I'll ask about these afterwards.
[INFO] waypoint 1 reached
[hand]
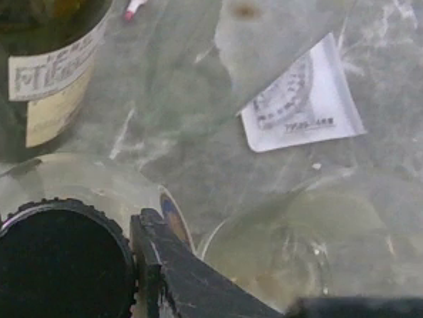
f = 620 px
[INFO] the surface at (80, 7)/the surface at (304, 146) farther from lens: the surface at (304, 146)
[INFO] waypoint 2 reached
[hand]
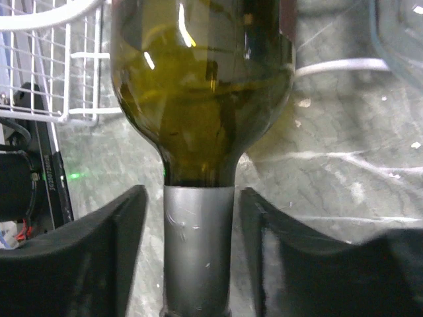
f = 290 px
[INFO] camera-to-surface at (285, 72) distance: 10.7 centimeters
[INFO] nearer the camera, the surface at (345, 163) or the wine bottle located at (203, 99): the wine bottle located at (203, 99)
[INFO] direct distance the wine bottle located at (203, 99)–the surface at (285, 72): 3.4 centimeters
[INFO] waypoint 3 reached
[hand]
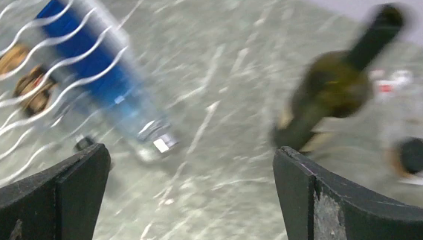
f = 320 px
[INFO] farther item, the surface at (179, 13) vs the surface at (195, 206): the surface at (179, 13)
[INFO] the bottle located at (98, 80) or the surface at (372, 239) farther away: the bottle located at (98, 80)
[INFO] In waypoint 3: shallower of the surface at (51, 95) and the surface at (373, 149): the surface at (51, 95)
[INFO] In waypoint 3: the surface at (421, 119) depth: 53.3 centimeters
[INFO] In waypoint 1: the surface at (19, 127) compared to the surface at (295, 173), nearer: the surface at (19, 127)
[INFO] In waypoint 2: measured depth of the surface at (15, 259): 4.7 centimeters
